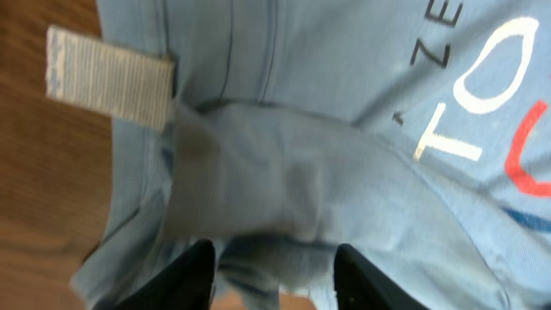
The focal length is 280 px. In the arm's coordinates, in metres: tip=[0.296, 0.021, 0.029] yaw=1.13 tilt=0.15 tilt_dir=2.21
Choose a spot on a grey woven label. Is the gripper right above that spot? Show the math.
Grey woven label: pixel (108, 77)
Spot straight below the gripper: (268, 203)
Gap right in the picture ≈ -0.063 m
Gap up in the picture ≈ 0.056 m
Picture right, in the arm's axes = (cos(yaw), sin(yaw)) = (cos(1.13), sin(1.13)) = (0.427, 0.904)
Picture up, in the arm's axes = (-sin(yaw), cos(yaw)) = (-0.904, 0.427)
Move = gap right × picture right + gap up × picture up = -0.063 × (0.427, 0.904) + 0.056 × (-0.904, 0.427) = (-0.078, -0.033) m
New position = tip + move = (0.296, 0.021) + (-0.078, -0.033) = (0.218, -0.012) m
Length of the move = √((-0.078)² + (-0.033)²) = 0.085 m
Lined up (within 0.02 m)? 0.085 ≥ 0.02, so no
